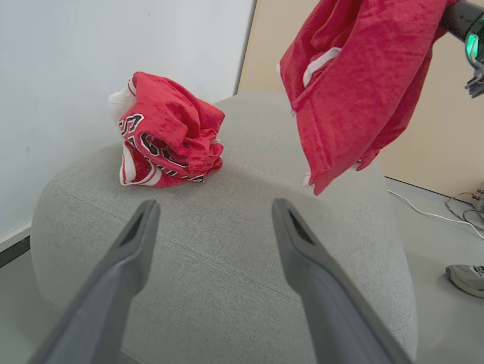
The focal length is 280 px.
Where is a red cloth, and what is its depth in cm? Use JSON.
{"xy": [171, 122], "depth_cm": 35.0}
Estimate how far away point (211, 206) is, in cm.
37.1
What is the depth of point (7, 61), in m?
0.490
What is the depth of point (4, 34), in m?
0.469
